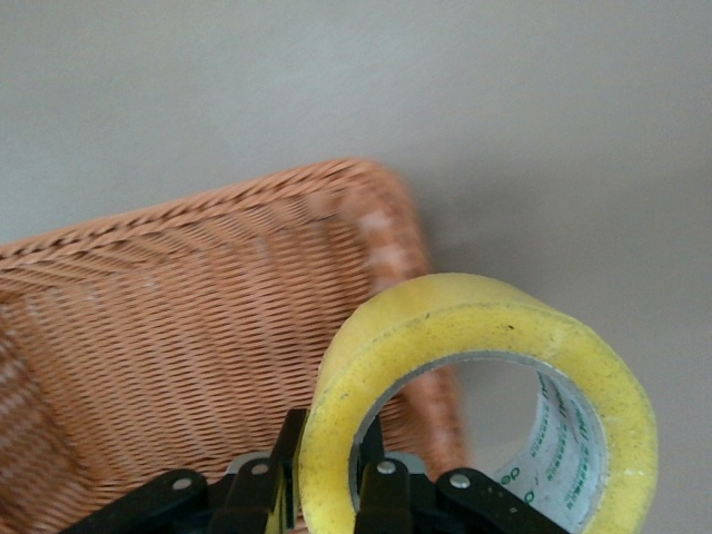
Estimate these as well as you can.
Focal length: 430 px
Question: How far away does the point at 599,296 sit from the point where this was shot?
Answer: 0.306 meters

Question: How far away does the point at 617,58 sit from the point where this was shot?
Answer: 0.263 meters

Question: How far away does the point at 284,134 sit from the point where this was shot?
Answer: 0.279 meters

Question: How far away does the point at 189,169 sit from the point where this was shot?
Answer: 0.286 meters

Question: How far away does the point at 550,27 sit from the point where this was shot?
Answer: 0.259 meters

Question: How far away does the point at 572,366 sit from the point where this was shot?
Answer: 0.124 meters

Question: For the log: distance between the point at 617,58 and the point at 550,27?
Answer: 0.047 meters

